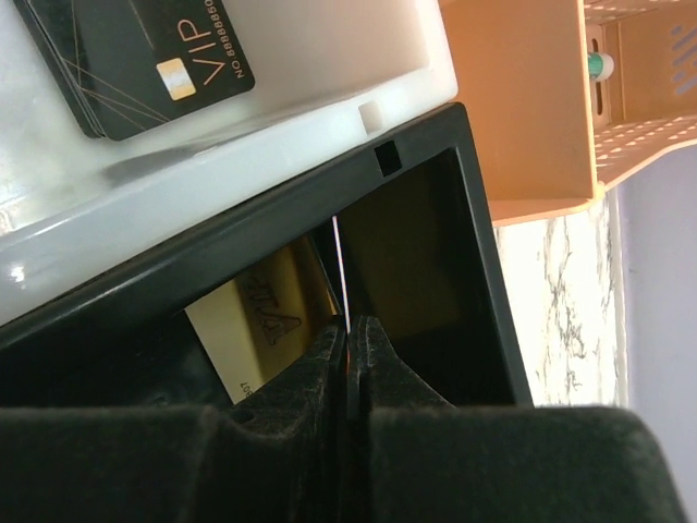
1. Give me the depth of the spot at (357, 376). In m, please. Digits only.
0.094
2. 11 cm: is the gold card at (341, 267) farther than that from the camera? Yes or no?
yes
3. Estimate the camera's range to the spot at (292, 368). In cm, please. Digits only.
9.6
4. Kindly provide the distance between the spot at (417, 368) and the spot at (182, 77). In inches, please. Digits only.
4.9
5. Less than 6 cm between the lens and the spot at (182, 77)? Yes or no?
no
